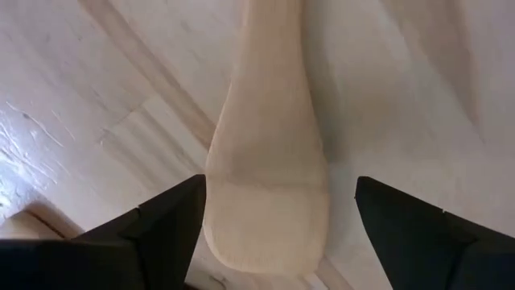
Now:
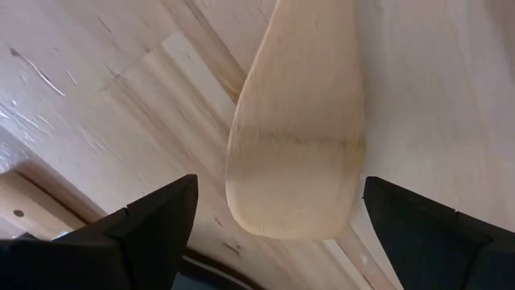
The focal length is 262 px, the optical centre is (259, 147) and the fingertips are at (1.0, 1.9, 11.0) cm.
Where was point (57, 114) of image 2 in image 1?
[60, 164]
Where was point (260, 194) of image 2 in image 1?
[237, 233]
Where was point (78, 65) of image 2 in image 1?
[75, 123]
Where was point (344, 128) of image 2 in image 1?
[307, 174]
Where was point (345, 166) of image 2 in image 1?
[312, 208]
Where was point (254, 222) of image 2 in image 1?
[232, 257]
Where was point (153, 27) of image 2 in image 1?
[134, 92]
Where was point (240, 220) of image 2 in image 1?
[218, 255]
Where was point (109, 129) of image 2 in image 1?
[103, 175]
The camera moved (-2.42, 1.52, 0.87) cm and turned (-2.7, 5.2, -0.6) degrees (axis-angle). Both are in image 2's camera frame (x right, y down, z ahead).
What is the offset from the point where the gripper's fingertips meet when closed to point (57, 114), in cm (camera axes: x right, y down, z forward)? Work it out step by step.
In image 1: (60, 164)
Lens distortion: small
Corrected for the turn = (60, 164) rotated by (2.7, -5.2, 0.6) degrees = (20, 150)
Shift in x = 20 - 57 = -37 px
Pixels from centre = 20 - 259 = -239 px
Depth = (focal length * move right - pixels from centre * move ahead) / shift = (262 * (-2.42) - (-239) * 0.87) / (-37) = (-634.04 - (-207.93)) / (-37) = -426.11 / (-37) = 11.5 cm
Right of the camera = (x - centre x) * depth / focal length = (57 - 259) * 11.5 / 262 = -8.9 cm
Down from the camera = (y - centre y) * depth / focal length = (114 - 147) * 11.5 / 262 = -1.4 cm
From the fingertips = (right, down, depth) - fingertips = (-8.9, -1.4, 11.5) - (1.0, 1.9, 11.0) = (-9.9, -3.3, 0.5) cm
Between the fingers? no
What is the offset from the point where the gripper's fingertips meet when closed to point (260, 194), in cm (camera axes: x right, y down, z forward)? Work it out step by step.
In image 1: (237, 233)
Lens distortion: small
Corrected for the turn = (237, 233) rotated by (2.7, -5.2, 0.6) degrees = (212, 220)
Shift in x = 212 - 260 = -48 px
Pixels from centre = 212 - 259 = -47 px
Depth = (focal length * move right - pixels from centre * move ahead) / shift = (262 * (-2.42) - (-47) * 0.87) / (-48) = (-634.04 - (-40.89)) / (-48) = -593.15 / (-48) = 12.4 cm
Right of the camera = (x - centre x) * depth / focal length = (260 - 259) * 12.4 / 262 = 0.0 cm
Down from the camera = (y - centre y) * depth / focal length = (194 - 147) * 12.4 / 262 = 2.2 cm
From the fingertips = (right, down, depth) - fingertips = (0.0, 2.2, 12.4) - (1.0, 1.9, 11.0) = (-1.0, 0.3, 1.4) cm
Between the fingers? maybe
